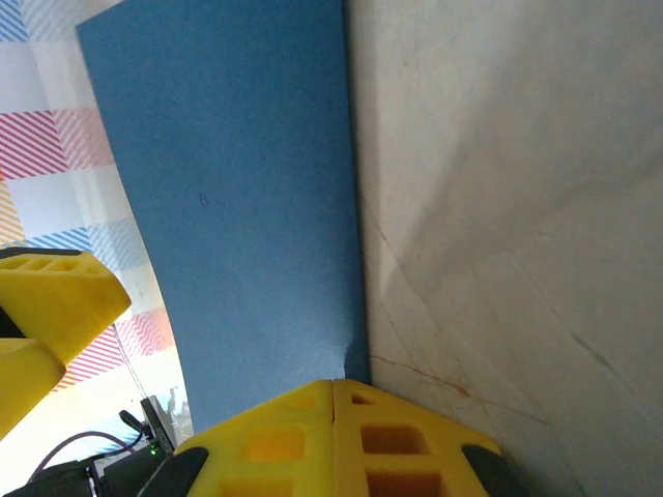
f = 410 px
[request] Of the point at (152, 438) and the point at (354, 385), which has the smaller depth?
[reply] The point at (354, 385)
[request] At what distance from the camera does the point at (330, 325) appear, in cm?
[reply] 9.1 centimetres
[request] In this picture, how far from the camera is the point at (458, 357), in cm?
[reply] 6.6 centimetres
[request] How far is the point at (65, 329) from where the picture was taken, in cm?
[reply] 17.7 centimetres
